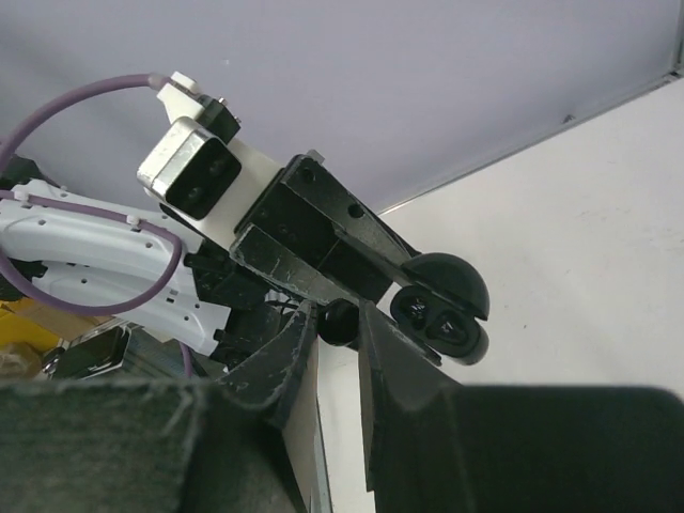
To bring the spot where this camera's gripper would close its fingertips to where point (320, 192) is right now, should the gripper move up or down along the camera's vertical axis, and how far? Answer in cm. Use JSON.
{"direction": "up", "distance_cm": 5.4}

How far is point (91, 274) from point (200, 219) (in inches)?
10.05

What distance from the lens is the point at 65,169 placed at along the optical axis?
65.8 cm

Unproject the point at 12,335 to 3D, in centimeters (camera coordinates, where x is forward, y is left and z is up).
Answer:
(202.0, 162.7, -37.1)

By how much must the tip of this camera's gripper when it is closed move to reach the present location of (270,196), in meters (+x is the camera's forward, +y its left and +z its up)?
(0.084, 0.039, 0.053)

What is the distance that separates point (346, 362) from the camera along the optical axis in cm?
55.6

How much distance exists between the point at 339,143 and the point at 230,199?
500 millimetres

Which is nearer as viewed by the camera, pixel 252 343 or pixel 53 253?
pixel 53 253

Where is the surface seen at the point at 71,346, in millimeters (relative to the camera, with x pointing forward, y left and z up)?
(845, 559, -179)

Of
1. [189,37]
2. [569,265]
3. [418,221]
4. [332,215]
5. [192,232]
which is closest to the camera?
[332,215]

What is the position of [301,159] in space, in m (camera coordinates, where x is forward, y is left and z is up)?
(0.225, 0.023, 0.054)

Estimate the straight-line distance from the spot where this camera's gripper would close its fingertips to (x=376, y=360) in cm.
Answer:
5.9

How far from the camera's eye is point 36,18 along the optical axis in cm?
51.2

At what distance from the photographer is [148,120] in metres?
0.62

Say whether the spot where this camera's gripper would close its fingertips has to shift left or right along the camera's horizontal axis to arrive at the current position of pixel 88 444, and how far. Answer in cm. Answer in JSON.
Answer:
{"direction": "left", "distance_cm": 1.8}

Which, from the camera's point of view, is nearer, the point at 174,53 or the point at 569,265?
the point at 569,265

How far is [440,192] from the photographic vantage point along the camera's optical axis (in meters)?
0.69

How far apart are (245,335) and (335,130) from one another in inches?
14.97

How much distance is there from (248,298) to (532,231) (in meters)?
0.40

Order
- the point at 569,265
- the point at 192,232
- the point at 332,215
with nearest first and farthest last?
1. the point at 332,215
2. the point at 192,232
3. the point at 569,265

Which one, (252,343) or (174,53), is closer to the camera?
(252,343)

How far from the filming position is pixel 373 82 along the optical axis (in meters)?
0.64

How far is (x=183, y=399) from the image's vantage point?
33 mm

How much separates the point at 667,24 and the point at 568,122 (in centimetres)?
19.6

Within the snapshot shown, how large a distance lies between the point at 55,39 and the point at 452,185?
596 mm

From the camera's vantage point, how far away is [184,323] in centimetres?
45.6

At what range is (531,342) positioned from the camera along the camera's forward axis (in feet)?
1.54
